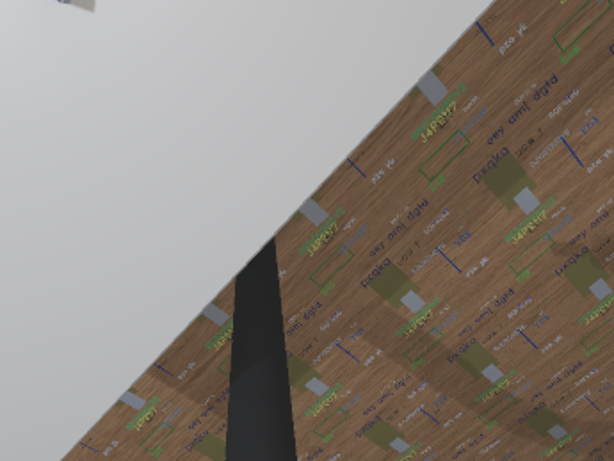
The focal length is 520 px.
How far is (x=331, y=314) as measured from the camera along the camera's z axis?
1394mm

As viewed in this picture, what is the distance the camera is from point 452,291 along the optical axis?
4.604 ft

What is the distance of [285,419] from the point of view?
2.094ft

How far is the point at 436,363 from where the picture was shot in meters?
1.486

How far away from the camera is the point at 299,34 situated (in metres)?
0.328

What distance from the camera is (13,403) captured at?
0.397 meters

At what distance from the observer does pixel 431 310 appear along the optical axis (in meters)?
1.419
